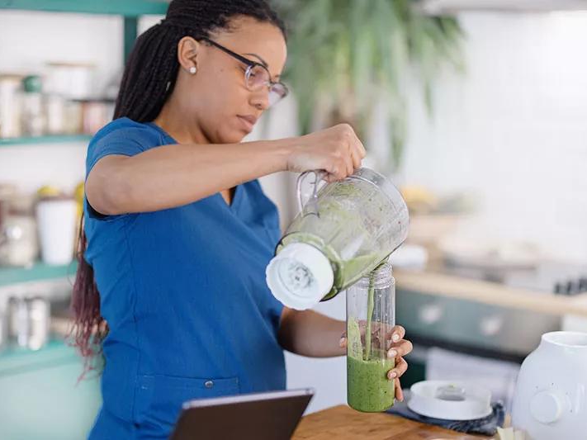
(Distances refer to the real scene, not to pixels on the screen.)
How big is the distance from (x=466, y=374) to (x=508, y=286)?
36 cm

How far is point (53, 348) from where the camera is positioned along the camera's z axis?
3625 mm

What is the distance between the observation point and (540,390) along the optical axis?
170cm

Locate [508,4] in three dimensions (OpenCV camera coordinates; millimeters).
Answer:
(577, -577, 2706)

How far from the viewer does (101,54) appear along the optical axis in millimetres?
3917

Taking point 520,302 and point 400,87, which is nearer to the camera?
point 520,302

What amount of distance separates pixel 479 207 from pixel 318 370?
66.2 inches

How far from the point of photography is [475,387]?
205cm

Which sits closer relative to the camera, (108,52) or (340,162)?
(340,162)

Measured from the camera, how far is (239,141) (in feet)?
6.48

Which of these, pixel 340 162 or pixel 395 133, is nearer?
pixel 340 162

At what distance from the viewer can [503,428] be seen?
189cm

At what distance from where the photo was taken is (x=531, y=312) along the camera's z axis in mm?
3534

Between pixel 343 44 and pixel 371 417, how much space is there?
237cm

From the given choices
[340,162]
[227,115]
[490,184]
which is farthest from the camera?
[490,184]

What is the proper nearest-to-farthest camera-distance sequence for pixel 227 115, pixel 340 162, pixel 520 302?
pixel 340 162, pixel 227 115, pixel 520 302

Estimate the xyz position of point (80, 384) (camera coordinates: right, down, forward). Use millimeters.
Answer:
(-774, 597, 3686)

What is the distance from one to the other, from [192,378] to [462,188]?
2.64 m

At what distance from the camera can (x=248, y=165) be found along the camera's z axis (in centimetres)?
154

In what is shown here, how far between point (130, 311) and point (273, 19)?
62cm

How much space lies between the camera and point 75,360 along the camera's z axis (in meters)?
3.68

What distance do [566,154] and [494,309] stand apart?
2.40ft

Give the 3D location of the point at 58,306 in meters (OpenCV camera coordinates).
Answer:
(-0.89, 0.33, 3.85)
